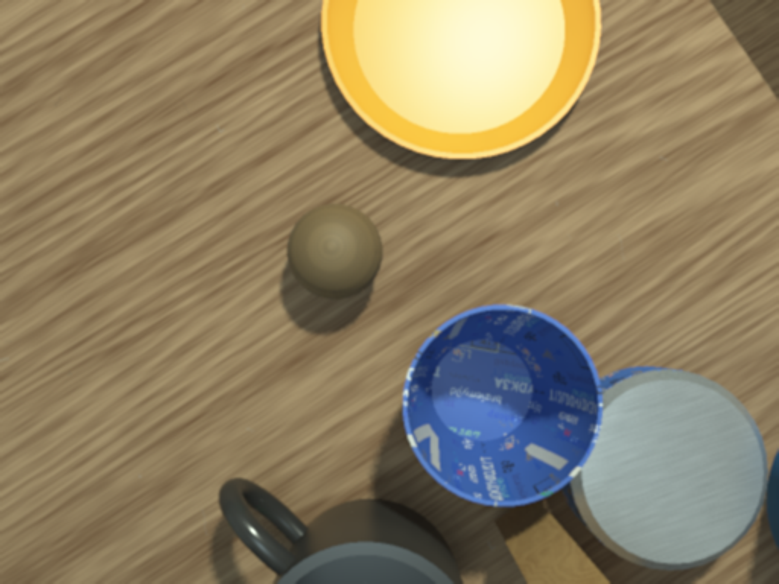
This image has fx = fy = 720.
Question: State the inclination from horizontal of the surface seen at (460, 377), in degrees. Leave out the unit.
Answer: 0

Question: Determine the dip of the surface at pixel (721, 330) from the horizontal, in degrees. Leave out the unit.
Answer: 0

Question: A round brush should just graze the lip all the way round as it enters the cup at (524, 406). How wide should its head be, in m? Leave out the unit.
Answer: 0.073

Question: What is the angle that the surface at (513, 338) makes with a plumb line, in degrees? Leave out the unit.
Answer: 16

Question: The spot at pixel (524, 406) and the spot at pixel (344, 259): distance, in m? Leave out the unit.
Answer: 0.111

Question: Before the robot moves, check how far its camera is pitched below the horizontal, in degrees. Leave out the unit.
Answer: 87

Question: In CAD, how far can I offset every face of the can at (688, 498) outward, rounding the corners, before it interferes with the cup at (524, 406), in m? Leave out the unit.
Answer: 0.007

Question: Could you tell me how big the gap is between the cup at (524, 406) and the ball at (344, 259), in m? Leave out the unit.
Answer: 0.039

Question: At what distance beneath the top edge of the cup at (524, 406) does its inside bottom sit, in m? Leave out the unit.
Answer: 0.062

